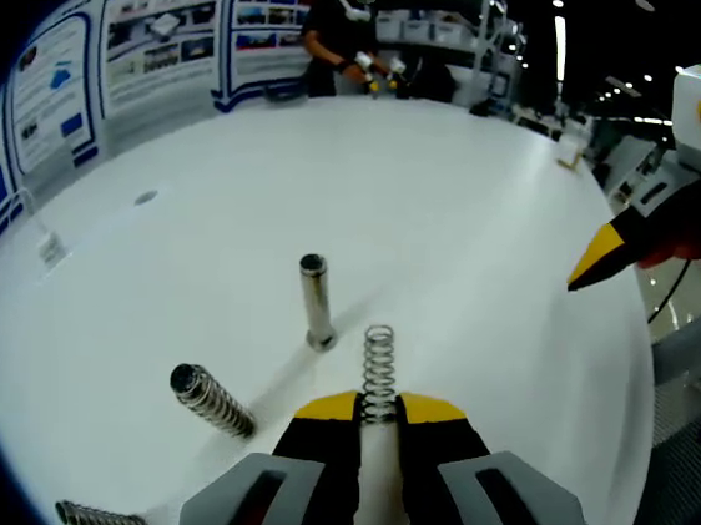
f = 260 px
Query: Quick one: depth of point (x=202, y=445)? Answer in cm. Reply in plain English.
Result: 9.2 centimetres.
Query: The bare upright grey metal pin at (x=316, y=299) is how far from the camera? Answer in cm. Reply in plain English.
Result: I'd say 11.5 centimetres.
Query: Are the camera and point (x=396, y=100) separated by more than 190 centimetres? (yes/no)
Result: No
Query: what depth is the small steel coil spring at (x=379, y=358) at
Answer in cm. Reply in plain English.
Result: I'd estimate 13.5 centimetres.
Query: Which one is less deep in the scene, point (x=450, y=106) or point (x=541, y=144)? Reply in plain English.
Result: That would be point (x=541, y=144).
